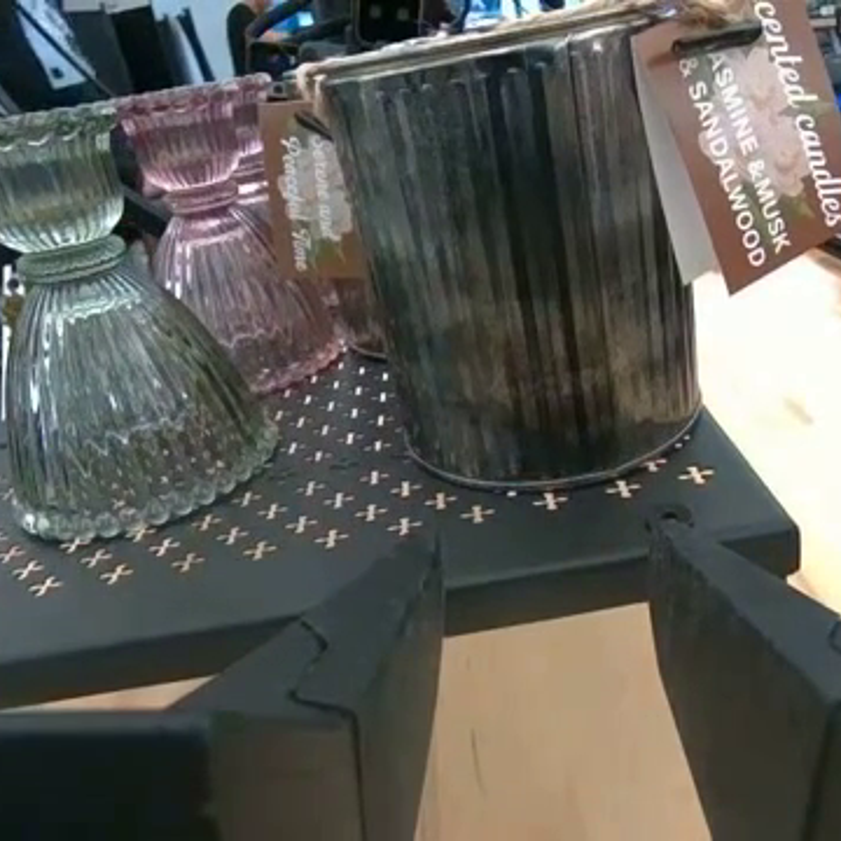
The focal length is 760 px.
Q: What's the camera depth reading for the silver cup seen at (524, 258)? (Unit: m)
A: 0.150 m
Q: how wide would u say the silver cup seen at (524, 258) is
(Unit: m)
A: 0.064 m
